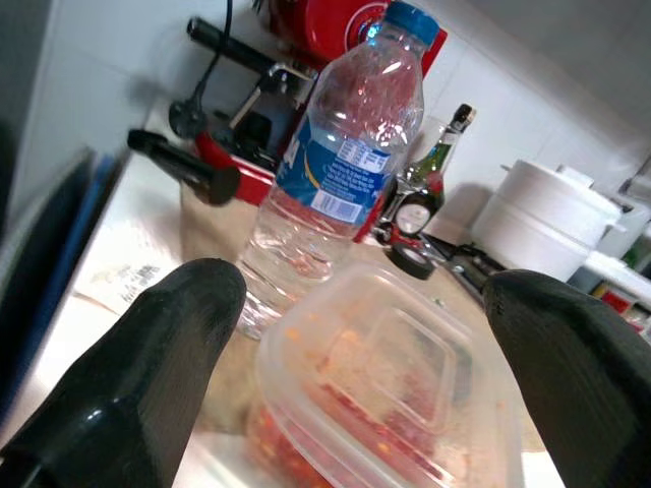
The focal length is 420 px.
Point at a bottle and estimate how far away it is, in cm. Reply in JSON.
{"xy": [362, 117], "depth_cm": 21.7}
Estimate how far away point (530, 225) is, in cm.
68.2
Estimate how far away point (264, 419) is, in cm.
22.6
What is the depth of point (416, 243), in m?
0.694
